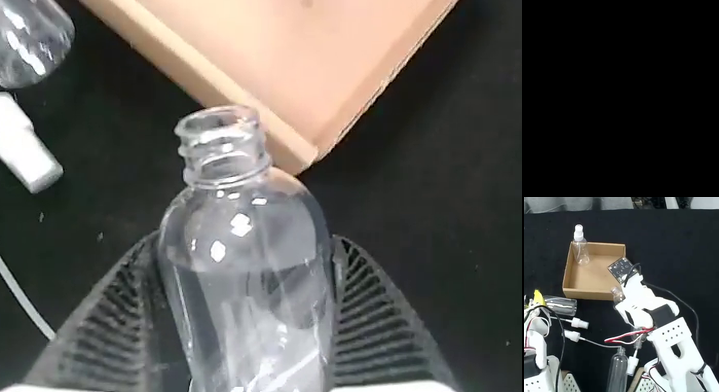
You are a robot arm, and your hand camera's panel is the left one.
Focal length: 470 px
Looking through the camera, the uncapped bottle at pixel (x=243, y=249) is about 11.1 cm away.
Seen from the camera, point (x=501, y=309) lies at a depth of 23.2 cm.
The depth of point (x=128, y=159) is 22.4 cm.
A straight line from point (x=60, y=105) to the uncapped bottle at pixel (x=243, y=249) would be 15.7 cm long.
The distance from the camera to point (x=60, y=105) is 22.4 cm.
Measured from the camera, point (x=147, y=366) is 9.0 cm away.
